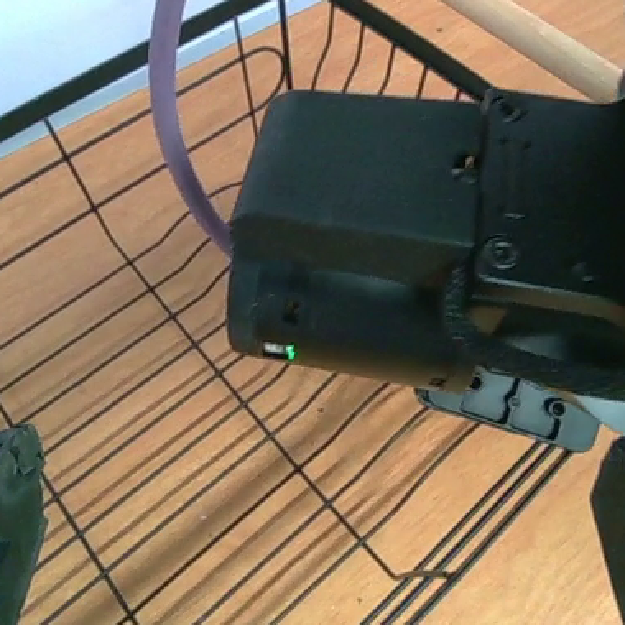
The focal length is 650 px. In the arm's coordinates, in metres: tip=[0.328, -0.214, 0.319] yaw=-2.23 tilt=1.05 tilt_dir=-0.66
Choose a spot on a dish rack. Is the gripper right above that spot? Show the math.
Dish rack: at (231, 494)
Spot straight below the gripper: (316, 621)
Gap right in the picture ≈ -0.052 m
Gap up in the picture ≈ 0.066 m
Picture right, in the arm's axes = (cos(yaw), sin(yaw)) = (cos(-2.23), sin(-2.23)) = (-0.612, -0.790)
Picture up, in the arm's axes = (-sin(yaw), cos(yaw)) = (0.790, -0.612)
Move = gap right × picture right + gap up × picture up = -0.052 × (-0.612, -0.790) + 0.066 × (0.790, -0.612) = (0.084, 0.001) m
Goal = tip + move = (0.328, -0.214) + (0.084, 0.001) = (0.412, -0.213) m
Distance to move = √(0.084² + 0.001²) = 0.084 m
Lined up (within 0.02 m)? 0.084 ≥ 0.02, so no
